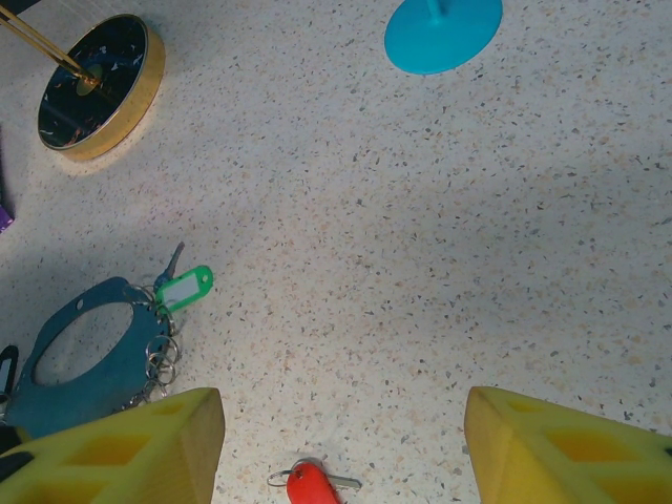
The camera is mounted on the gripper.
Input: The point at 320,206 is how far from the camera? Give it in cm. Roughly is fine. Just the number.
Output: 26
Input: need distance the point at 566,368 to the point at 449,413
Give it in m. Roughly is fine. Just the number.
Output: 0.06
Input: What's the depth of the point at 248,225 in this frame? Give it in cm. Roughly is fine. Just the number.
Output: 28
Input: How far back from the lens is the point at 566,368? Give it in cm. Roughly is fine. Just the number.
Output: 18
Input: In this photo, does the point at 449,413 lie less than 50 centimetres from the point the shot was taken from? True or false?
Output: True.
